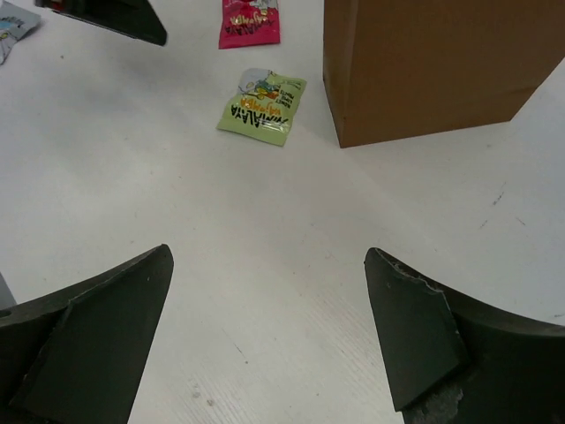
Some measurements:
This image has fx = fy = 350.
how far away is the green packet at pixel (263, 106) from the camera in this shot
Answer:
17.2 inches
How far do I need to slide sideways to line up with the green packet at pixel (263, 106)?
Answer:
left: 0.8 inches
